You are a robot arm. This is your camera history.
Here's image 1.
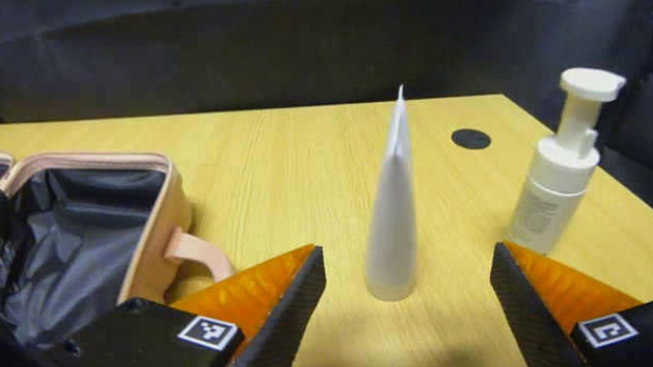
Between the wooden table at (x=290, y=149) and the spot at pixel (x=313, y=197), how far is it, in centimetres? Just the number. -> 10.1
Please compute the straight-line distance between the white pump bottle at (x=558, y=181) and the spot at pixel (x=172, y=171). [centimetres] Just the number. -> 28.2
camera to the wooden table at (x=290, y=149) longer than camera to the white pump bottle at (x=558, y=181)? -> yes
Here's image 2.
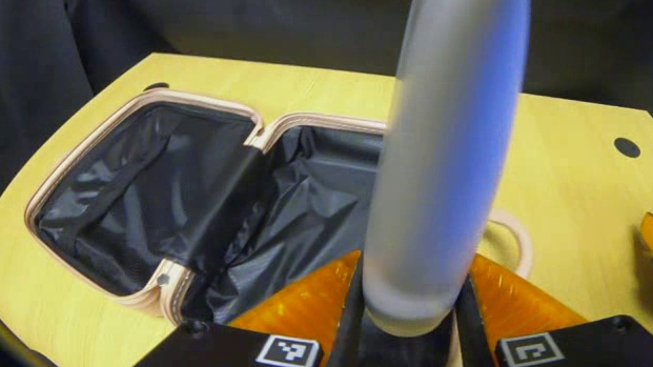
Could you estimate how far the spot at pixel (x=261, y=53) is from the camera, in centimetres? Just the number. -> 59.3
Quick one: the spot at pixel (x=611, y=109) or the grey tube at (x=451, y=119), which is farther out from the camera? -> spot at pixel (x=611, y=109)
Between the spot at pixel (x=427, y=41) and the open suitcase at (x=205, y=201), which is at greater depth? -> open suitcase at (x=205, y=201)
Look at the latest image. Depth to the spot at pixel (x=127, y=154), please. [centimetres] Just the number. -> 37.8
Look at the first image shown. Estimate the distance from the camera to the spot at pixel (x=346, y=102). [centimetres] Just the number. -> 52.1
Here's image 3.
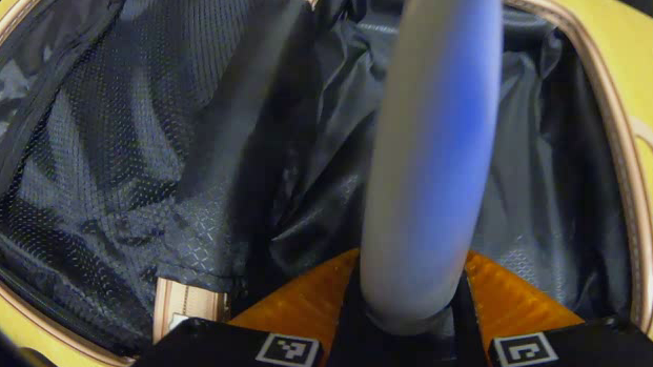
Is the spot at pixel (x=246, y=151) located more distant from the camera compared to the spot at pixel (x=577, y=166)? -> no
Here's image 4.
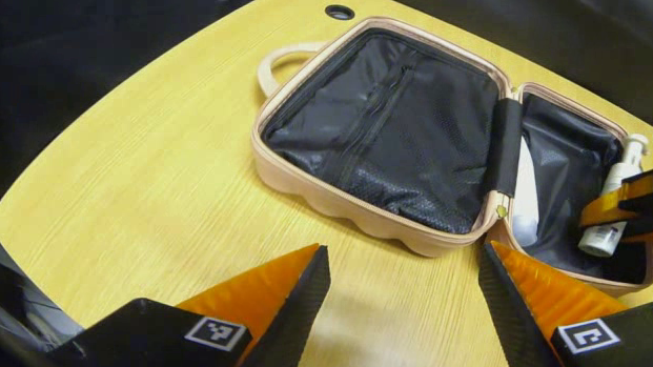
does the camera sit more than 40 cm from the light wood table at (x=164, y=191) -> no
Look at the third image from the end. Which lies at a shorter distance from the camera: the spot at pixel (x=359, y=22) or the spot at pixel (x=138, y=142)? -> spot at pixel (x=138, y=142)
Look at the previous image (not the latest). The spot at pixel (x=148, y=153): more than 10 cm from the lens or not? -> yes
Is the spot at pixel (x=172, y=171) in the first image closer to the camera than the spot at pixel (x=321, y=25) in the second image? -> yes
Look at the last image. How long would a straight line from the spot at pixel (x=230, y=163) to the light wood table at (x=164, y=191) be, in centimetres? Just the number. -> 7.6
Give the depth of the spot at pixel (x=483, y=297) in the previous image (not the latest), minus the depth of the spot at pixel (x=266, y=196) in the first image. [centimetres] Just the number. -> -24.1
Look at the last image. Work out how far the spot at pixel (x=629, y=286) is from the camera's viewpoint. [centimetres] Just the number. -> 24.3
